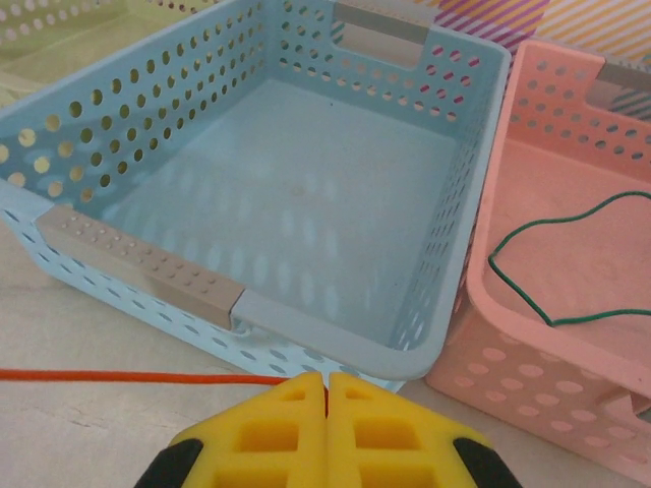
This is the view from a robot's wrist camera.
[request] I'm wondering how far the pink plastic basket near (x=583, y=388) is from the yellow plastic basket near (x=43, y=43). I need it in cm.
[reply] 49.8 cm
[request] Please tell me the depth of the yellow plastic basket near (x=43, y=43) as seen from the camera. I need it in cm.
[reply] 38.0 cm
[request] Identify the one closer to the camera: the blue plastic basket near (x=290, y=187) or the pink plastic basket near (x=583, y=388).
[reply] the pink plastic basket
